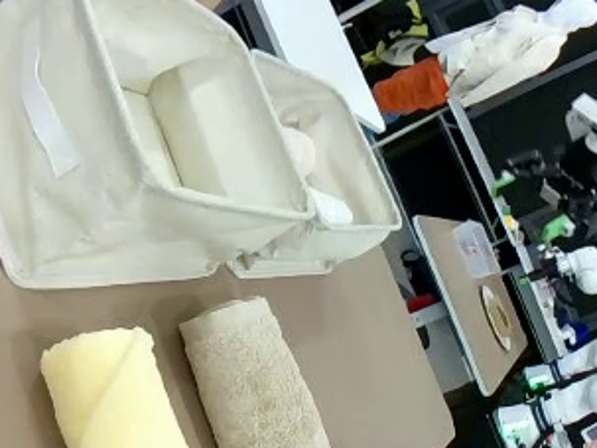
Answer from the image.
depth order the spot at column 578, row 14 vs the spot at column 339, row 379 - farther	spot at column 578, row 14
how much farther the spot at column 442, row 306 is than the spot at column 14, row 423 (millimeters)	1802
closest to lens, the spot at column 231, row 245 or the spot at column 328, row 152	spot at column 231, row 245
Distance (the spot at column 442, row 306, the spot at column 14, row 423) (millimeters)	1916
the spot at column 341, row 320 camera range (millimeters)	965
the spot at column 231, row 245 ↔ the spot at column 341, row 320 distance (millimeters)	356
